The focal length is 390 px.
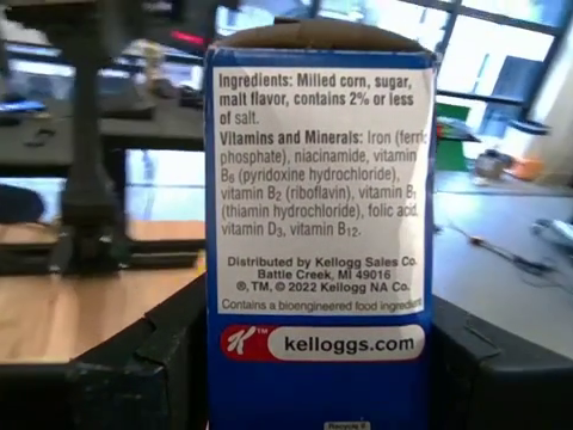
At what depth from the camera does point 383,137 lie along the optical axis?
0.07 m

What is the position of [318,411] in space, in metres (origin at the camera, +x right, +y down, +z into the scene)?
(0.005, 0.035, 0.069)

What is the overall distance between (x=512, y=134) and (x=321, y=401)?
17.553 feet

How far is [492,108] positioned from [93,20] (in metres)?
5.04

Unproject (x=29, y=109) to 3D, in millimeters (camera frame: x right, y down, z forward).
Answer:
(-806, -331, 1156)

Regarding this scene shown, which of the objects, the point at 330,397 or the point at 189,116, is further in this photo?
the point at 189,116

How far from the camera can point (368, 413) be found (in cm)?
6.9

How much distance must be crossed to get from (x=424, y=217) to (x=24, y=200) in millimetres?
1507

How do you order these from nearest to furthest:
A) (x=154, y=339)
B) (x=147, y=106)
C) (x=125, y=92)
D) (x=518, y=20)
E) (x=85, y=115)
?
(x=154, y=339) → (x=85, y=115) → (x=147, y=106) → (x=125, y=92) → (x=518, y=20)

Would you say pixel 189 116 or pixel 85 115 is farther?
pixel 189 116

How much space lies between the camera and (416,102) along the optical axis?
66 mm

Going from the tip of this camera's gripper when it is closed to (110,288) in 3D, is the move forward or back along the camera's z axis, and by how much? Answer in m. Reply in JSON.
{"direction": "forward", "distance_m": 0.522}

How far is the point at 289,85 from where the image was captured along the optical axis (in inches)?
2.55

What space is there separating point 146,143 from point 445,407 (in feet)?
3.33

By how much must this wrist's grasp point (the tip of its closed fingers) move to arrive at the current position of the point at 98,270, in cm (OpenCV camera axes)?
(-33.8, 8.0, 55.6)

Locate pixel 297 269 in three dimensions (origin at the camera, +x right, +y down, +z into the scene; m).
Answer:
(0.002, 0.009, 0.066)

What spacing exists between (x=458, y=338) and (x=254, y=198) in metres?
0.04

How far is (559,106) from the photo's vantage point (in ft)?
14.34

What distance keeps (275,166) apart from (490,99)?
510.4 cm

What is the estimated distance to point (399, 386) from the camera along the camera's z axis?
6.9cm

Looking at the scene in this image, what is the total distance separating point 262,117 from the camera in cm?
6.5

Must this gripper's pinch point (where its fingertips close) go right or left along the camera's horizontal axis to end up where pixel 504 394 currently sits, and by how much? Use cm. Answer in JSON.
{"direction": "right", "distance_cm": 2.6}

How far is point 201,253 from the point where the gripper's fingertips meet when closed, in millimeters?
667

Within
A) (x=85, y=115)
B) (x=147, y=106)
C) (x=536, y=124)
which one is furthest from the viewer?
(x=536, y=124)

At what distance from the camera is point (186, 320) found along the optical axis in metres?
0.07

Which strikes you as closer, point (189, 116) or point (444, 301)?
point (444, 301)

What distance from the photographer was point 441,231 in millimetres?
3227
